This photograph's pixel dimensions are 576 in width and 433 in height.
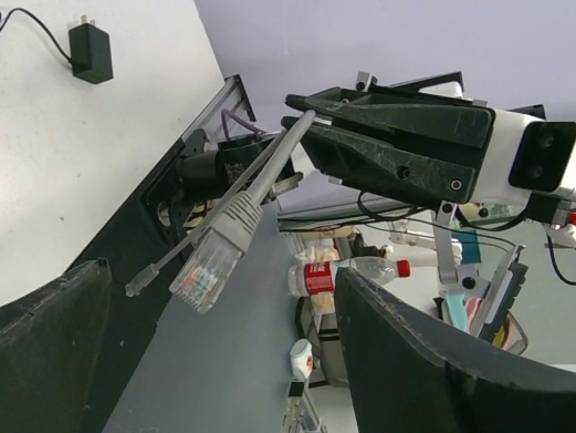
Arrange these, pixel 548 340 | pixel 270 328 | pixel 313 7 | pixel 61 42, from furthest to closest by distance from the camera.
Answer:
1. pixel 548 340
2. pixel 270 328
3. pixel 313 7
4. pixel 61 42

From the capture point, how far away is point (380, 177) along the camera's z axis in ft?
1.04

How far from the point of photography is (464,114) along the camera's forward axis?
29.1 cm

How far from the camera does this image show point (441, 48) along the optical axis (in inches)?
30.26

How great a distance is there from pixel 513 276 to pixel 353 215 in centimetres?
30.6

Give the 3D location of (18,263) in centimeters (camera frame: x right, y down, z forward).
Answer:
(-21.8, 3.7, 36.3)

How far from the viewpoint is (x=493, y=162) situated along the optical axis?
29.9 centimetres

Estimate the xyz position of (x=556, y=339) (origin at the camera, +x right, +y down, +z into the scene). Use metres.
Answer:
(1.469, 0.676, 2.787)

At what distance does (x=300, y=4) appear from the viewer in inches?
29.93

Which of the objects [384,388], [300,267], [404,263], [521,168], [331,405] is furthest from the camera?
[331,405]

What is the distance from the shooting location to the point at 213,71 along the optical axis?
2.524ft

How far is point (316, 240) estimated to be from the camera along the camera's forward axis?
105.7 centimetres

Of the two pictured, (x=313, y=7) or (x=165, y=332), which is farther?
(x=313, y=7)

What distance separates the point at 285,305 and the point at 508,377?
874 mm

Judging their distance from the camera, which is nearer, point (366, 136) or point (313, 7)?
point (366, 136)

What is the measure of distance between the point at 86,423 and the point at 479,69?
28.84 inches

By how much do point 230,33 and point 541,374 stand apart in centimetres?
81.5

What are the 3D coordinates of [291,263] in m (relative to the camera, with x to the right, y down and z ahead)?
(0.004, 0.095, 0.992)

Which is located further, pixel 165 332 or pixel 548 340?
pixel 548 340

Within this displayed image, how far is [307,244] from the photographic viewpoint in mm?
1055

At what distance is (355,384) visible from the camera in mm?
121

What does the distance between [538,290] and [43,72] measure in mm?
3080

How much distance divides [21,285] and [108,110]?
221 millimetres
